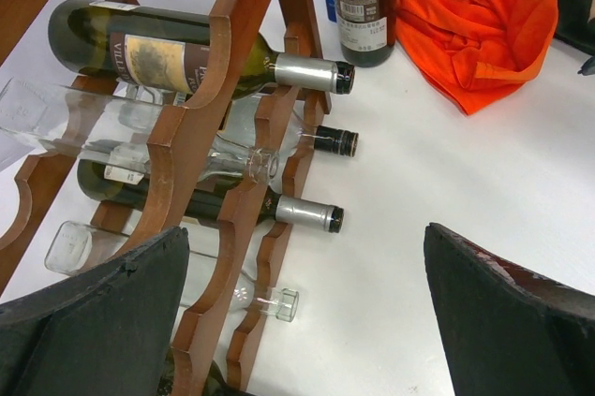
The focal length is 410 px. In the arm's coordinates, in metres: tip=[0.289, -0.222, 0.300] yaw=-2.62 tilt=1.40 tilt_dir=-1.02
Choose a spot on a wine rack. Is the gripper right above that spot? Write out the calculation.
Wine rack: at (4, 6)
Where the gripper would land: (359, 343)
Gap right in the image ~ -0.246 m
Gap up in the image ~ 0.221 m
Image right, in the arm's axes = (cos(yaw), sin(yaw)) = (cos(-2.62), sin(-2.62)) = (-0.867, -0.498)
Image up, in the arm's axes = (-sin(yaw), cos(yaw)) = (0.498, -0.867)
Move = gap right * image right + gap up * image up = -0.246 * (-0.867, -0.498) + 0.221 * (0.498, -0.867) = (0.323, -0.069) m
New position = tip + move = (0.289, -0.222) + (0.323, -0.069) = (0.612, -0.291) m
Length of the move = sqrt(0.323**2 + (-0.069)**2) = 0.330 m
Lined up (within 0.02 m)? 0.330 >= 0.02, so no
